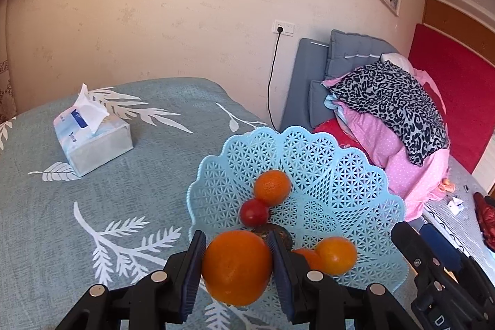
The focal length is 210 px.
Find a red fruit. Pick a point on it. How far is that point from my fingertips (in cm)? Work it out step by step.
Where the fingertips would meet: at (236, 237), depth ≈ 13.1 cm
Red fruit: at (253, 213), depth ≈ 19.9 cm
Ahead = object depth − fingertip depth = 19.9 − 13.1 = 6.8 cm
Right of the fingertips ≈ 1.6 cm
Down from the fingertips ≈ -0.5 cm
Total distance = √(ahead² + right² + down²) = √(6.8² + 1.6² + (-0.5)²) = 7.0 cm
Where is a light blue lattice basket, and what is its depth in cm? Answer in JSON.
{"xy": [339, 195], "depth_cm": 23.4}
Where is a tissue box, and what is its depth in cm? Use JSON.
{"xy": [87, 150], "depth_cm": 21.2}
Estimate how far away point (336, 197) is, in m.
0.237
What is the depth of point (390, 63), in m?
1.108
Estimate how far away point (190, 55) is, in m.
0.945
